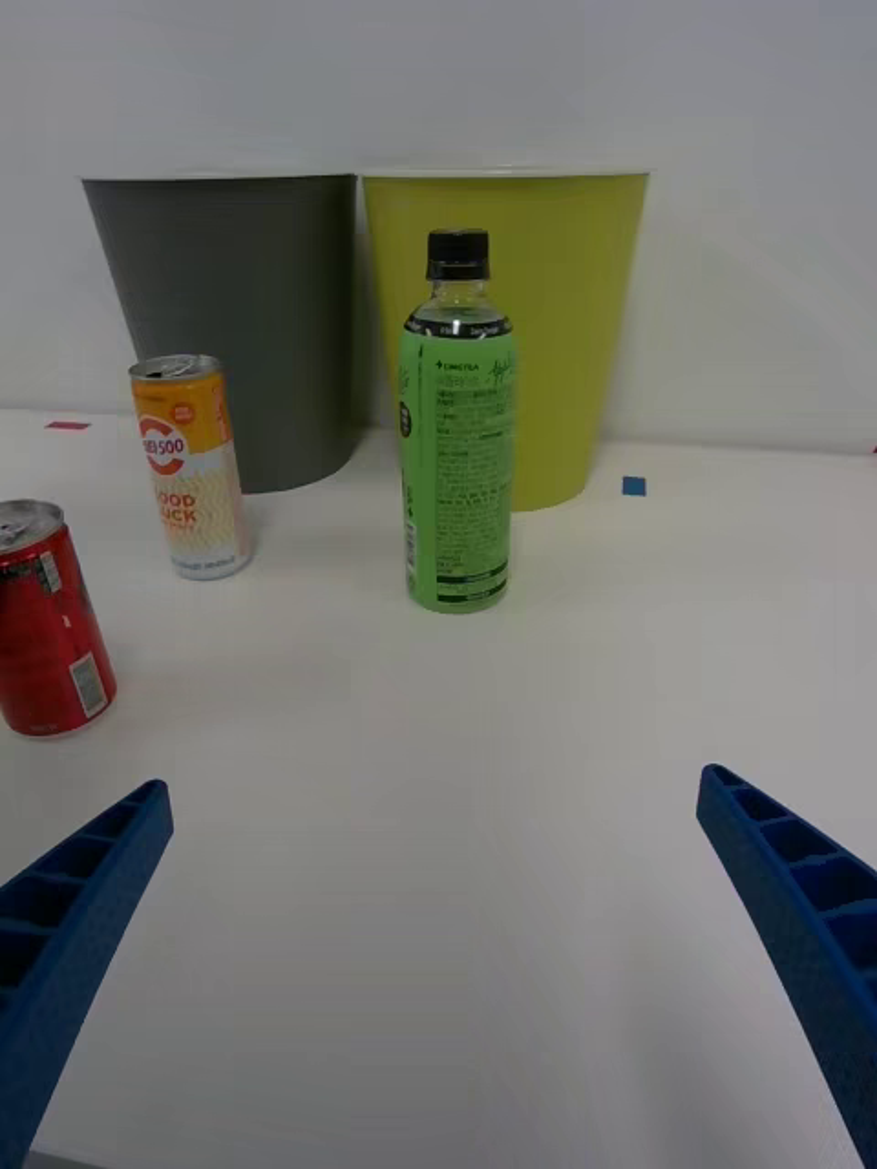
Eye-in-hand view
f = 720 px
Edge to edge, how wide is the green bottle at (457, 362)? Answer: 2.4in
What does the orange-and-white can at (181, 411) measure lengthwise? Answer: 5.5in
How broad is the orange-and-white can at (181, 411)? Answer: 1.9in
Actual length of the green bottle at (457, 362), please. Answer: 8.1in
